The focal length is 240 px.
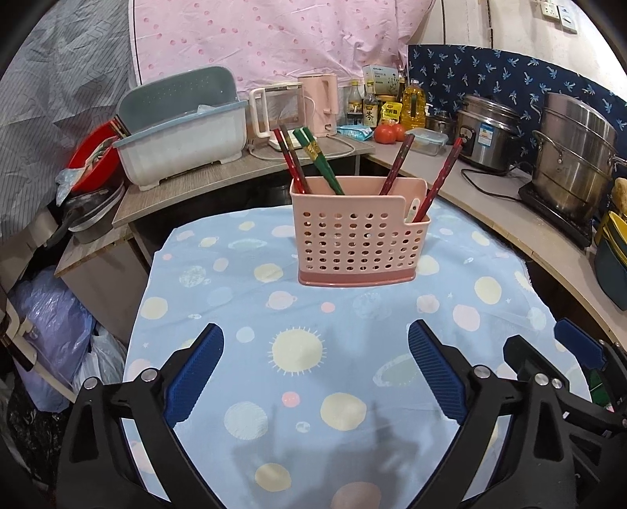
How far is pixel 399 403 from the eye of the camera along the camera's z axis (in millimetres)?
214

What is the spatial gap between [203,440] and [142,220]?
0.59m

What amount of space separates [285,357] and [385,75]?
1321 millimetres

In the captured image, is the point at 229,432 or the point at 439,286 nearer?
the point at 229,432

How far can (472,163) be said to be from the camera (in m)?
0.67

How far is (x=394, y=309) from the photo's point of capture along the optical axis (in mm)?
316

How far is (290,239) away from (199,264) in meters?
0.17

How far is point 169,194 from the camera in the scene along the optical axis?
0.52 m

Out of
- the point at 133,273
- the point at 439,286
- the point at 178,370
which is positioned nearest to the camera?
the point at 178,370

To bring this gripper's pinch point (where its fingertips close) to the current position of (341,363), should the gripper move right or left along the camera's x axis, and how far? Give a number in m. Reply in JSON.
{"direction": "right", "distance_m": 0.032}

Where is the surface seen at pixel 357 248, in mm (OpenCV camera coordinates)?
(57, -8, 312)

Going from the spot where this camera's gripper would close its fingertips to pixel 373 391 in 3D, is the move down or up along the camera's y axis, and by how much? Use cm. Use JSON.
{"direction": "down", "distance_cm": 11.7}

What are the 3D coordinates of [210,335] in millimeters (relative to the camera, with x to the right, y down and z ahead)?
(-47, 37, 98)

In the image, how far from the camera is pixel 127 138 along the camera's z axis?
0.42 metres

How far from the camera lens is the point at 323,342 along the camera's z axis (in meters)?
0.28

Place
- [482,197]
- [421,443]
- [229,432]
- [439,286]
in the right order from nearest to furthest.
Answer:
[421,443], [229,432], [439,286], [482,197]

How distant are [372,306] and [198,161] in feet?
1.96

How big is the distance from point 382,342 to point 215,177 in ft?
1.81

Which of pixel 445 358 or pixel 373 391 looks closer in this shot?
pixel 445 358

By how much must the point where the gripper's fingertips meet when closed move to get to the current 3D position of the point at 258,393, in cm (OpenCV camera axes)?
(-6.2, 12.0, 10.1)

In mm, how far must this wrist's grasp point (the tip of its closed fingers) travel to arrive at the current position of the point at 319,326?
181

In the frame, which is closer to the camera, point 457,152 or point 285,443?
point 285,443

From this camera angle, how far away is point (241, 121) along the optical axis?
59.3 cm

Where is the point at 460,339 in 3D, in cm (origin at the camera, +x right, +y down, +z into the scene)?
(19.5, 11.4, 26.5)

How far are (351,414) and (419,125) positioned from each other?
3.410 feet

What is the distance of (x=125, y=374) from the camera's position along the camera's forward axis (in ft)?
0.71

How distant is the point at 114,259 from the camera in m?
0.54
